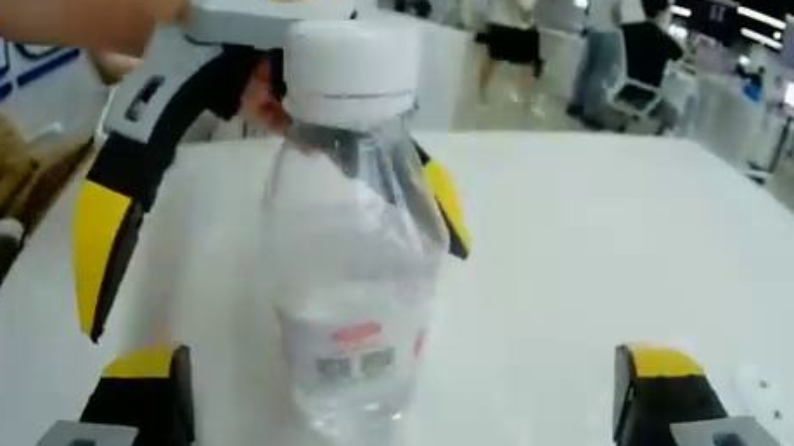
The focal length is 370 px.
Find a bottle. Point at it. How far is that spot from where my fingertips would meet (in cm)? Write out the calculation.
Where the fingertips would meet: pixel (430, 341), depth ≈ 12.8 cm
Bottle: pixel (352, 223), depth ≈ 8.7 cm
Forward = object depth − fingertip depth = 8.7 − 12.8 = -4.1 cm
Right of the fingertips ≈ -2.3 cm
Down from the fingertips ≈ -4.8 cm
Straight-line distance = √(forward² + right² + down²) = √((-4.1)² + (-2.3)² + (-4.8)²) = 6.7 cm
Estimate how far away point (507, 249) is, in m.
0.297
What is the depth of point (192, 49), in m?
0.132
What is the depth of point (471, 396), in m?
0.179
